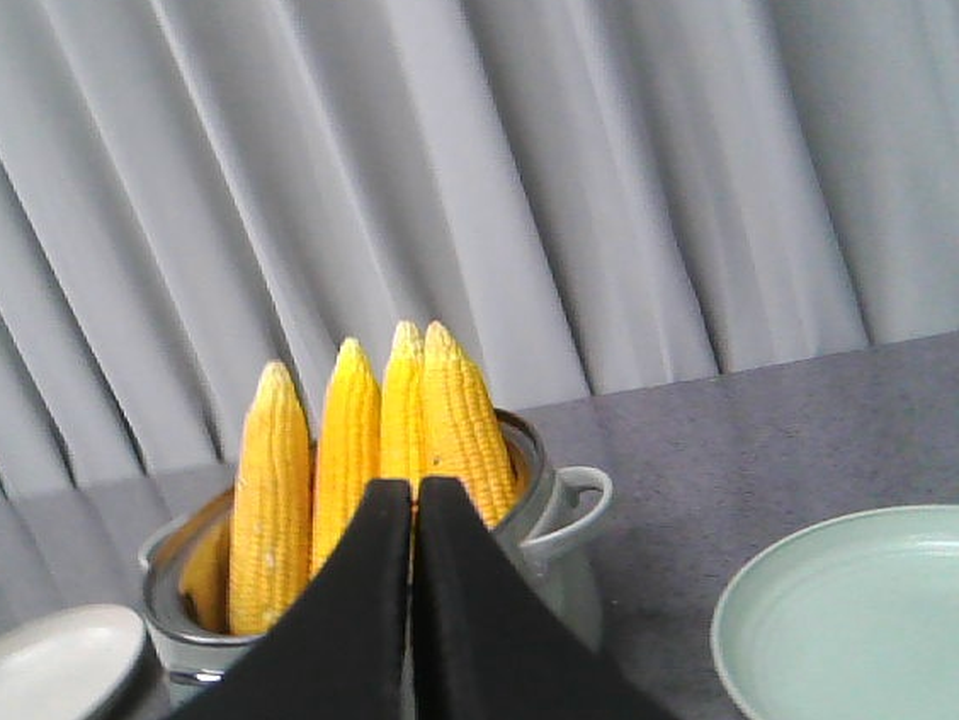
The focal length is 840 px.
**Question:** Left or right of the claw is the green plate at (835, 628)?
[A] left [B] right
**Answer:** B

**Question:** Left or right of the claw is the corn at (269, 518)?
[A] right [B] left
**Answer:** B

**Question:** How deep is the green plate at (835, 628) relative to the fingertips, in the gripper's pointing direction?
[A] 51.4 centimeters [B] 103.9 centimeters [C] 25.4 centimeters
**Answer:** C

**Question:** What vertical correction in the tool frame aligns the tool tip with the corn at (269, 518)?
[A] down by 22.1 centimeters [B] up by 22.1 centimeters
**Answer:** A

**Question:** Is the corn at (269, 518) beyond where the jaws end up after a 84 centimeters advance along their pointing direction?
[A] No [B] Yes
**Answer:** A

